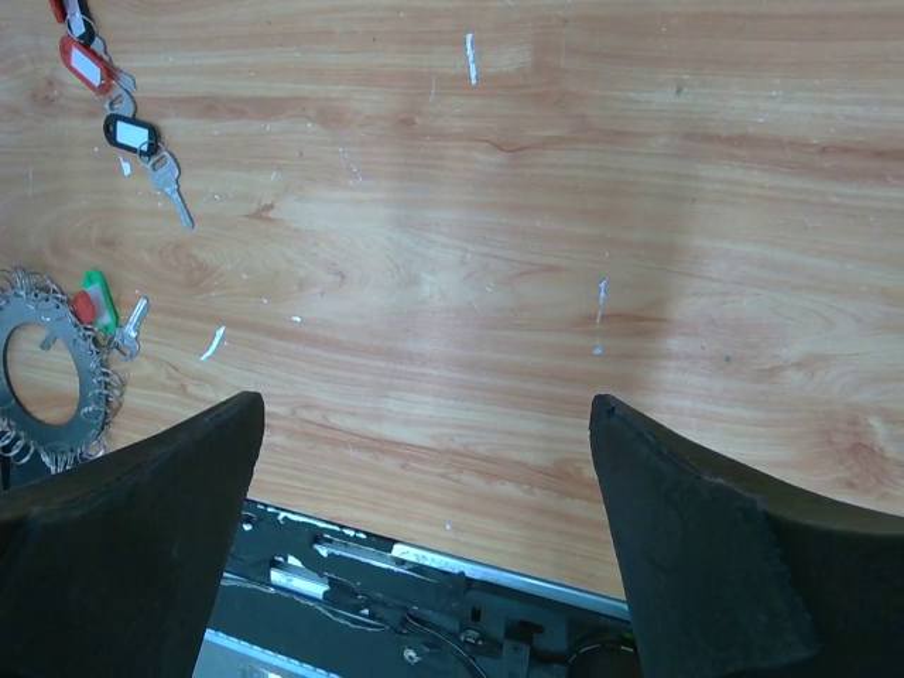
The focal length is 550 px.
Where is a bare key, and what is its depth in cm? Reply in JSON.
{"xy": [161, 165], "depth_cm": 36.8}
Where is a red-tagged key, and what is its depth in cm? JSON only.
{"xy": [79, 60], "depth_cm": 36.9}
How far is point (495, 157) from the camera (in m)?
0.299
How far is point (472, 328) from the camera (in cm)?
32.0
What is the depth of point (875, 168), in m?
0.247
